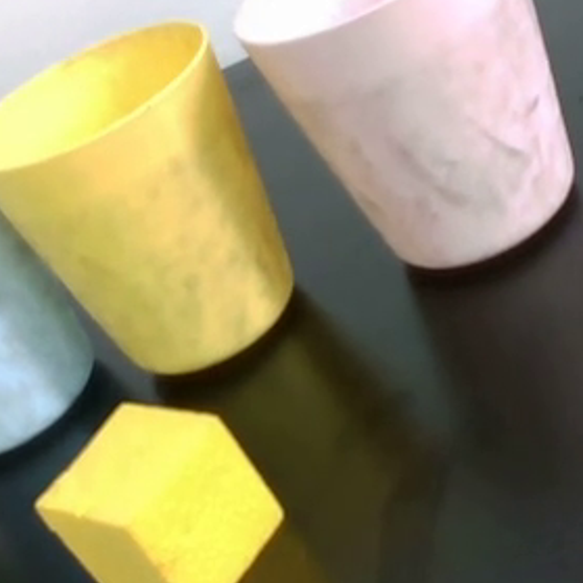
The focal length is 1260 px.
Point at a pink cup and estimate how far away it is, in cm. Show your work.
Pixel: (391, 34)
Endpoints: (314, 142), (538, 30)
Size in the image = √((538 - 314)² + (142 - 30)²) = 250 px
True size ≈ 5.9 cm
Depth = focal length · true size / size in the image = 1260 · 5.9 / 250 = 29.7 cm
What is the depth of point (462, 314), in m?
0.31
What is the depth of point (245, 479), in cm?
27.1
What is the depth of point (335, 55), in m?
0.28
